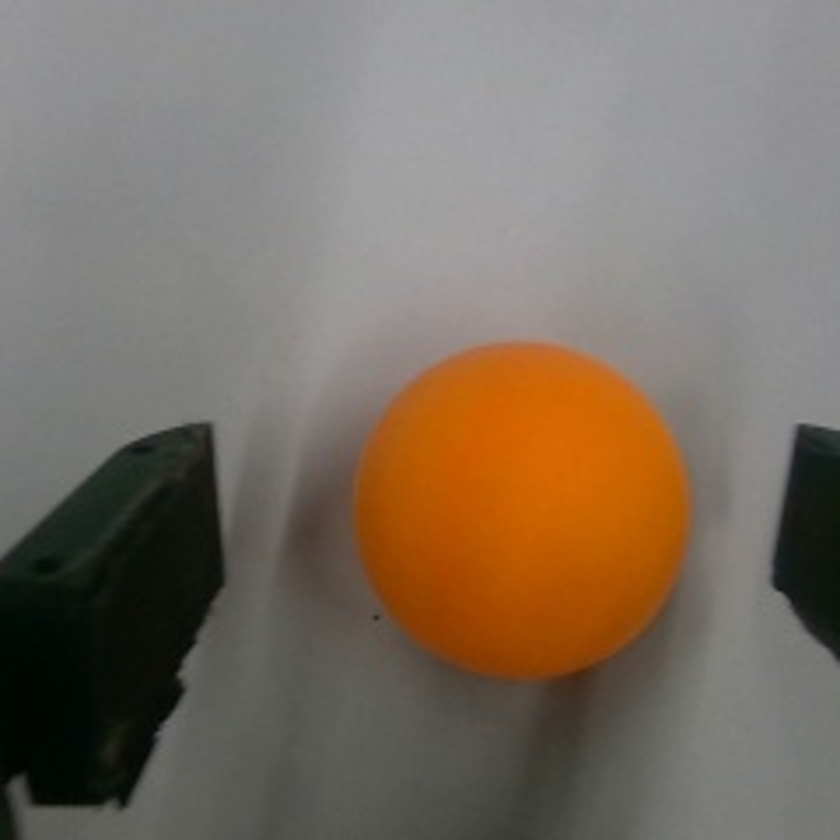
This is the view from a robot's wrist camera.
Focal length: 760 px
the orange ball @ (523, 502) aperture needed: 3.8 centimetres
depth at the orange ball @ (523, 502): 7.9 centimetres
